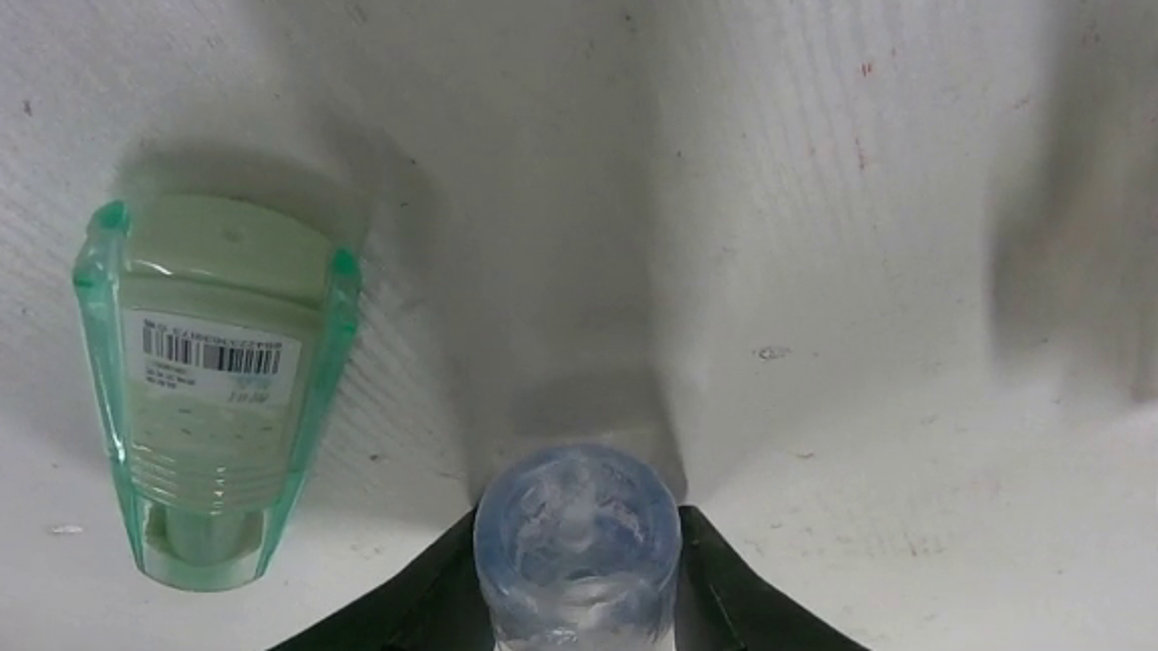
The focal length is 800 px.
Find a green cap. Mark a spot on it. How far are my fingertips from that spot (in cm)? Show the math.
Where the fingertips would meet: pixel (586, 524), depth ≈ 14.9 cm
Green cap: pixel (218, 385), depth ≈ 8.7 cm
Forward = object depth − fingertip depth = 8.7 − 14.9 = -6.2 cm
Right of the fingertips ≈ -3.8 cm
Down from the fingertips ≈ -2.3 cm
Distance = √(forward² + right² + down²) = √((-6.2)² + (-3.8)² + (-2.3)²) = 7.6 cm
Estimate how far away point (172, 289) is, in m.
0.077
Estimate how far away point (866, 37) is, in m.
0.074
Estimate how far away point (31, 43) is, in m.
0.067
